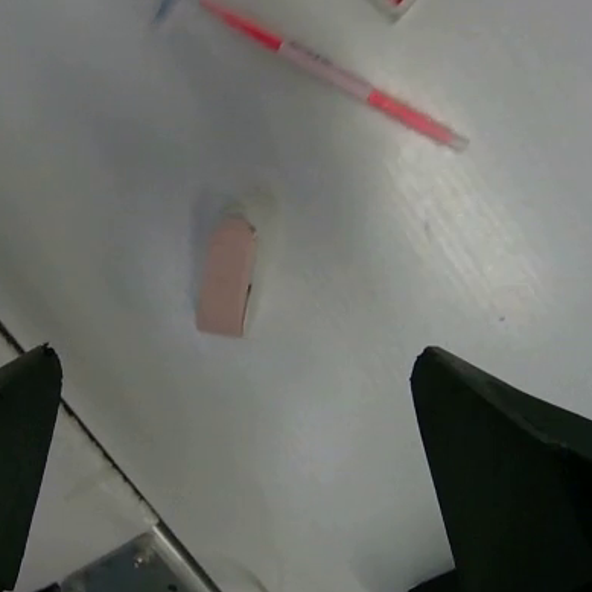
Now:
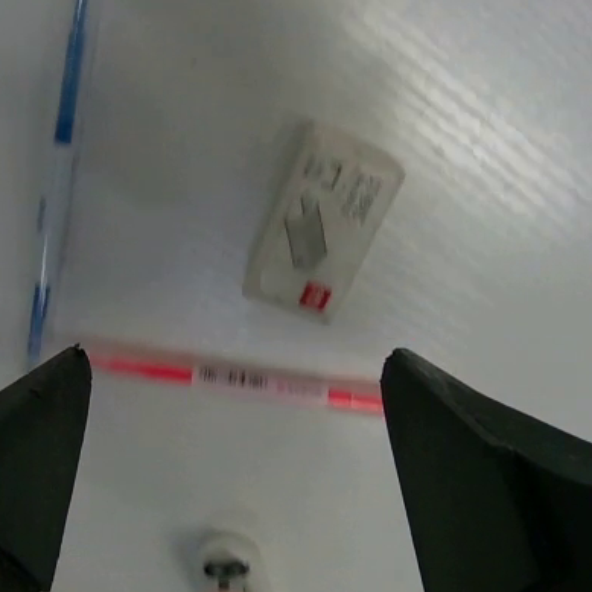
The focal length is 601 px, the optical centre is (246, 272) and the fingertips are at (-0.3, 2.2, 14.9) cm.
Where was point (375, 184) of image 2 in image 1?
out of view
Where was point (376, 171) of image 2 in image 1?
out of view
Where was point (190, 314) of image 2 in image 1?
out of view
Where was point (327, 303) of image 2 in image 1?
[404, 0]
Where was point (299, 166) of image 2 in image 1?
out of view
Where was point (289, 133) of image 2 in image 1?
out of view
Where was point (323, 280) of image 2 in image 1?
out of view
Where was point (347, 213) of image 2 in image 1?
out of view
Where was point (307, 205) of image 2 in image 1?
out of view
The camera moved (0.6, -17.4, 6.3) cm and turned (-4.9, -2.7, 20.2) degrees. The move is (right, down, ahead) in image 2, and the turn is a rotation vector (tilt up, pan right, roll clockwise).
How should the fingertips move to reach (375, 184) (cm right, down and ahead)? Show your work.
Same point in image 1: out of view, so can't triangulate
Depth ≈ 17.6 cm
Right of the camera = (x − centre x) × depth / focal length = (375 − 246) × 17.6 / 601 = 3.8 cm
Down from the camera = (y − centre y) × depth / focal length = (184 − 272) × 17.6 / 601 = -2.6 cm
From the fingertips = (right, down, depth) − fingertips = (3.8, -2.6, 17.6) − (-0.3, 2.2, 14.9) = (4.1, -4.8, 2.7) cm
Is that point where the fingertips would close? no
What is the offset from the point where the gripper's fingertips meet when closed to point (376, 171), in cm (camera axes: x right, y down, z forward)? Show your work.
Same point in image 1: out of view, so can't triangulate
Depth ≈ 17.6 cm
Right of the camera = (x − centre x) × depth / focal length = (376 − 246) × 17.6 / 601 = 3.8 cm
Down from the camera = (y − centre y) × depth / focal length = (171 − 272) × 17.6 / 601 = -3.0 cm
From the fingertips = (right, down, depth) − fingertips = (3.8, -3.0, 17.6) − (-0.3, 2.2, 14.9) = (4.1, -5.2, 2.7) cm
Is that point where the fingertips would close? no
